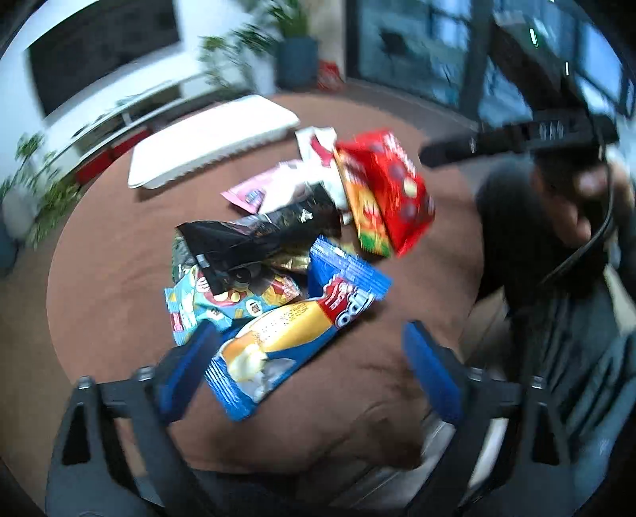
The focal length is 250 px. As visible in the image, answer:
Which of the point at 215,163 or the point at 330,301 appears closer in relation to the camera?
the point at 330,301

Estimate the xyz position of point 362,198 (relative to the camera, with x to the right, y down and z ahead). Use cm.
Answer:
(4.9, -5.3, 21.8)

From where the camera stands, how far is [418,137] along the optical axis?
0.381 meters

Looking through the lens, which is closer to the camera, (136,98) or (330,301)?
(330,301)

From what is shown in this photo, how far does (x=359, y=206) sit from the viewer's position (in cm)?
21.4

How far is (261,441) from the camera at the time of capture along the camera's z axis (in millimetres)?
129

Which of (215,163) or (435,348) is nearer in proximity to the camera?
(435,348)

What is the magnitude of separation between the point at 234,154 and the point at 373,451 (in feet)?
1.319

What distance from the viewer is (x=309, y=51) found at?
5.337 feet

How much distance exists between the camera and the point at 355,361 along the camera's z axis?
6.23 inches

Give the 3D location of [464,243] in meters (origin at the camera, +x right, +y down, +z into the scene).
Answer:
(0.159, -0.012, 0.216)

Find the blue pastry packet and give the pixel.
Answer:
(290, 342)

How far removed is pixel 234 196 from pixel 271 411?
0.227 metres

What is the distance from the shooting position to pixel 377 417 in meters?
0.134

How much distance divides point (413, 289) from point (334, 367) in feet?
0.301

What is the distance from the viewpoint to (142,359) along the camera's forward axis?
0.177m

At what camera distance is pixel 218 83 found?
150.0 centimetres

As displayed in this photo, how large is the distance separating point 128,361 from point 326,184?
0.267 m
